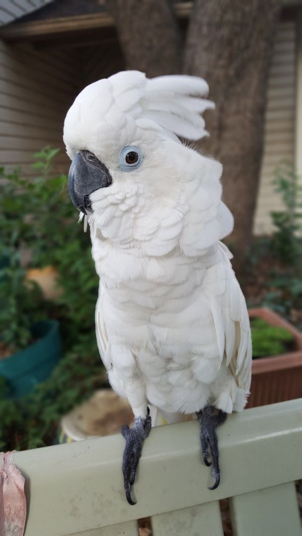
The distance between the lens and the white cockatoo is 0.329 metres.
Pixel 135,217 sits 0.328 metres from the camera.
From the viewpoint of this photo, pixel 124,298 is 0.345 metres away.
The photo places pixel 211,459 at a depth of 0.353 metres.
The distance of pixel 135,217 from the white cockatoo at 160,254 is about 0.033 metres.
